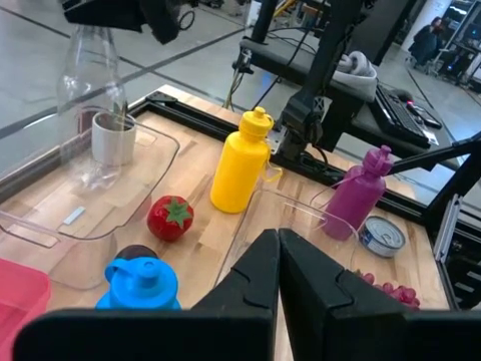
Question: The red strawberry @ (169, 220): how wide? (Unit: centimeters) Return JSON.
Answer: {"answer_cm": 6.6}

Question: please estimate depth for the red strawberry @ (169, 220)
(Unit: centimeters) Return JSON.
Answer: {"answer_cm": 46.3}

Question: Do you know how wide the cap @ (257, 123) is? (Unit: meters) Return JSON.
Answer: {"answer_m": 0.048}

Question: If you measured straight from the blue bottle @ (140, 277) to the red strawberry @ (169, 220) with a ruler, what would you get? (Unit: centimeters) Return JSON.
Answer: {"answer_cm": 24.6}

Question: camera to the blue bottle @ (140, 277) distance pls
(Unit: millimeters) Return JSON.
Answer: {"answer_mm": 220}

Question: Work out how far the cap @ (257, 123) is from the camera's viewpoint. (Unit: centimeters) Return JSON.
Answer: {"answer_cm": 50.1}

